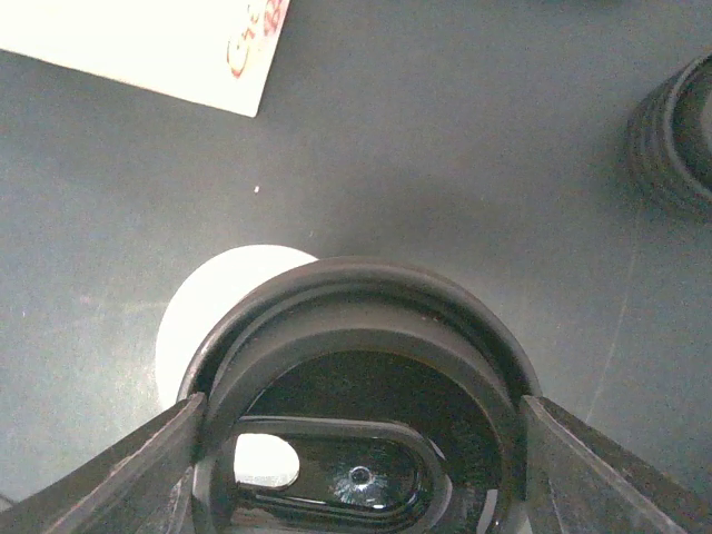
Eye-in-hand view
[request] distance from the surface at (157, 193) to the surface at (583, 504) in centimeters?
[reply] Close to 29.3cm.
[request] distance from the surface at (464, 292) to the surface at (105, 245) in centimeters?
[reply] Close to 27.9cm.
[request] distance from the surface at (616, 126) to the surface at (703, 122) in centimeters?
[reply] Close to 6.1cm.
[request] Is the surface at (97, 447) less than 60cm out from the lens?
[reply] Yes
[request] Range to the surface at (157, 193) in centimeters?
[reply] Looks like 29.3cm.
